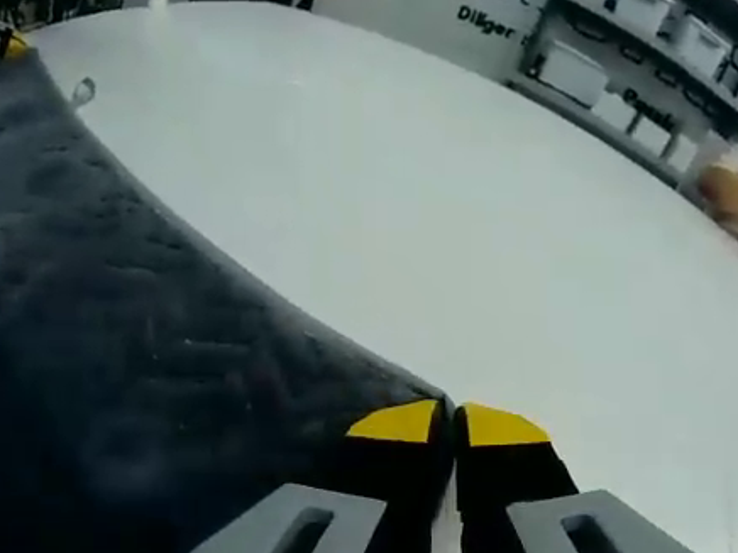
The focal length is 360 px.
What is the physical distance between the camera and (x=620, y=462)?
3.77 inches

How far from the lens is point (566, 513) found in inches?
2.02

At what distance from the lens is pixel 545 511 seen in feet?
0.18

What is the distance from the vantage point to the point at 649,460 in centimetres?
9.3

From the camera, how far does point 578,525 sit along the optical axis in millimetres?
50

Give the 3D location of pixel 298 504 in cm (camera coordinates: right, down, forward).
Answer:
(-1.7, 4.8, 6.4)

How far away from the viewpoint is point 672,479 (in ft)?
0.28

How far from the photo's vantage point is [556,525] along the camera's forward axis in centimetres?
4.9

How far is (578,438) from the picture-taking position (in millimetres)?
107

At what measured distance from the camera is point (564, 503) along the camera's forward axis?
54 millimetres
